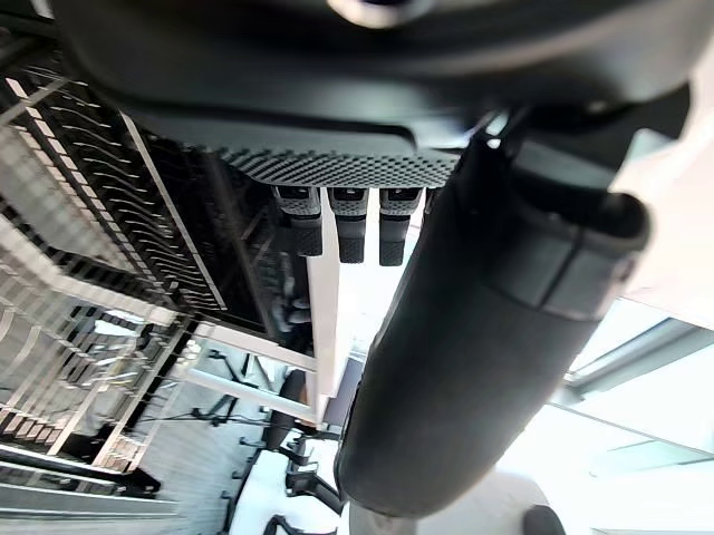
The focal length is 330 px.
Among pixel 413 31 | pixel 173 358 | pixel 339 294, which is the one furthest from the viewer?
pixel 173 358

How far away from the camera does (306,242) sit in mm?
156

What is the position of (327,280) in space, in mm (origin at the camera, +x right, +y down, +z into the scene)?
(-59, -6, 421)

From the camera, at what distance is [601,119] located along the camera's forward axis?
0.137ft

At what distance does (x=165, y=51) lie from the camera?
0.131 ft

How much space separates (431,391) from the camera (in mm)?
52

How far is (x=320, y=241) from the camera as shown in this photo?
0.512 feet

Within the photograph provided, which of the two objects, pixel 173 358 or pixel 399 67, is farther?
pixel 173 358

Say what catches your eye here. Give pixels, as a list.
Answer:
- rack wires [67,223]

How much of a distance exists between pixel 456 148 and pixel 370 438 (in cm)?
5.6

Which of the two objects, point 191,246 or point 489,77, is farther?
point 191,246

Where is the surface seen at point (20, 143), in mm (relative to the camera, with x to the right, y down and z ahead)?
(-443, -177, 403)

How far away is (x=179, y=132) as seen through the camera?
52 mm

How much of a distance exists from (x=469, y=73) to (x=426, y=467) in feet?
0.203

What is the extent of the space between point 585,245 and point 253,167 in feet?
0.241

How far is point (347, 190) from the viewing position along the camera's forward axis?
0.124 metres

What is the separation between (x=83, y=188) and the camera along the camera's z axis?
455mm
